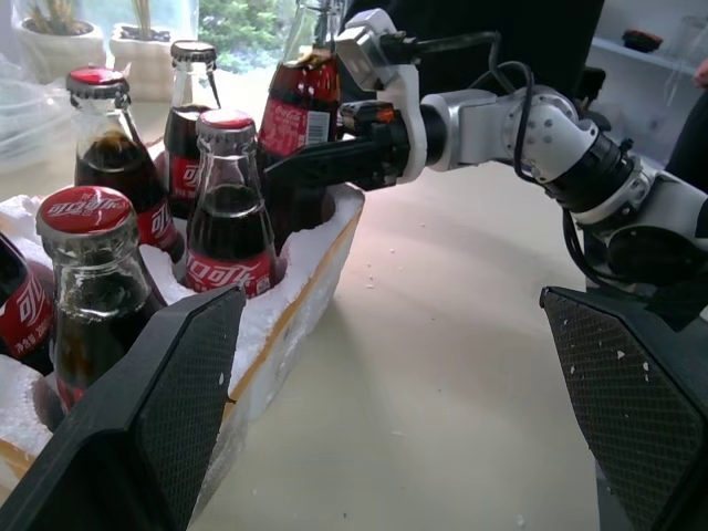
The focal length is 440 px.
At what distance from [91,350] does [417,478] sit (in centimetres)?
20.6

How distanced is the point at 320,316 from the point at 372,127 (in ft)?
0.47

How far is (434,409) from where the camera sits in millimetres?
311

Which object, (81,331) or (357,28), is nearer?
(81,331)

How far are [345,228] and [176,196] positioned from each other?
12.0cm

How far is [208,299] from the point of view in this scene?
86mm

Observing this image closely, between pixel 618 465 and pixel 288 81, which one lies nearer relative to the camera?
pixel 618 465

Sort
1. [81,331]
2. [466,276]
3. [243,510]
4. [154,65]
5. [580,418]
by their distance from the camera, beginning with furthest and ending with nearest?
[154,65] > [466,276] > [243,510] > [81,331] > [580,418]

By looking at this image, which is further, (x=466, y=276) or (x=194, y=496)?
(x=466, y=276)

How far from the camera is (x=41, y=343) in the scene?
0.653ft

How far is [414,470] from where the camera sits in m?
0.28

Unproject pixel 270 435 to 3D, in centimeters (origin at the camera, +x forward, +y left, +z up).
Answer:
(27.5, 5.3, -10.6)

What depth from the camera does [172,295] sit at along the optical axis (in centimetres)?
22.9

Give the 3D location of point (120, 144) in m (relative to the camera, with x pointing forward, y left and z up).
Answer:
(0.229, 0.123, 0.065)

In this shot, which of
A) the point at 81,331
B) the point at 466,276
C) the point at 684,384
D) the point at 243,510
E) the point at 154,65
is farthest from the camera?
the point at 154,65

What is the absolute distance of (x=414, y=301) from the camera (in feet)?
1.29

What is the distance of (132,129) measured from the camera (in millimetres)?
235

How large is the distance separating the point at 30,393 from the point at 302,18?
256 mm

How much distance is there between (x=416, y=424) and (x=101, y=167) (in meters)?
0.25

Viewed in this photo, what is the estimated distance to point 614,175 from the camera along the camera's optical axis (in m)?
0.32

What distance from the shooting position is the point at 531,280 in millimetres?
448

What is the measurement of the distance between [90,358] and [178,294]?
0.261 ft

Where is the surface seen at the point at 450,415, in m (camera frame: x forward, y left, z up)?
(0.310, -0.069, -0.105)
